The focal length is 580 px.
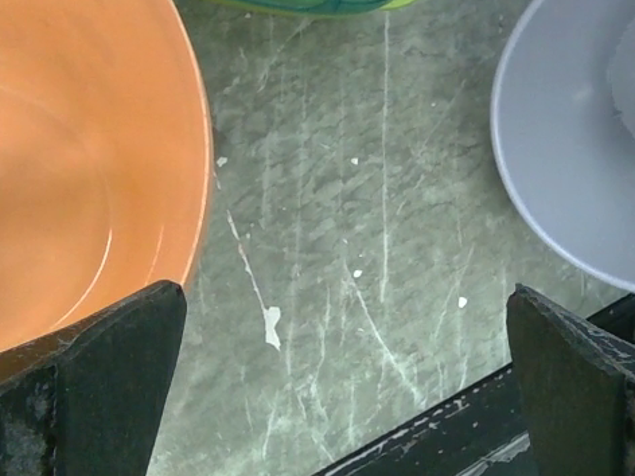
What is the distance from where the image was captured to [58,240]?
41.2cm

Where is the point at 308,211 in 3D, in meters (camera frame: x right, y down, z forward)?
(-0.006, -0.022, 0.476)

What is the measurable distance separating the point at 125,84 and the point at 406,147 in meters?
0.274

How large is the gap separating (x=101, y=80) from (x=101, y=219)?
0.118m

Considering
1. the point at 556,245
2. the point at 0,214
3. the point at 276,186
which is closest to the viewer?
the point at 0,214

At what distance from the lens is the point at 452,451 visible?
50.3cm

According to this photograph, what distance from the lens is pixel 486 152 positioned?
0.542 metres

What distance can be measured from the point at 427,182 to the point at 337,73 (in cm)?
12.4

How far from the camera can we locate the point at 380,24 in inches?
20.16

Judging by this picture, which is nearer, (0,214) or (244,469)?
(0,214)

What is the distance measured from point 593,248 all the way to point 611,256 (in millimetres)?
14

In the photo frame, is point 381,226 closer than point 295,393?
No

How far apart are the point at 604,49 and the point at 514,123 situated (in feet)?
0.323

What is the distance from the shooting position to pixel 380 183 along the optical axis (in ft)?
1.643

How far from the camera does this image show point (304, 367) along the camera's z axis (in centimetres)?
46.6

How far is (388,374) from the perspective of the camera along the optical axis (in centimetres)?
49.1

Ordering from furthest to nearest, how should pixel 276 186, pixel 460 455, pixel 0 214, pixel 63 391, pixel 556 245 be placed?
pixel 460 455
pixel 276 186
pixel 556 245
pixel 0 214
pixel 63 391

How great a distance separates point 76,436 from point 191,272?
0.336 ft

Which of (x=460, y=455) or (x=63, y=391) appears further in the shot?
(x=460, y=455)

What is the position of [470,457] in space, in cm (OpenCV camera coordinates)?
(13.6, 19.5, 50.8)

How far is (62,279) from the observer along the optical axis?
0.411 m

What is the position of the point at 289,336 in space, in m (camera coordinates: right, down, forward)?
(-0.021, 0.078, 0.464)

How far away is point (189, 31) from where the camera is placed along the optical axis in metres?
0.453
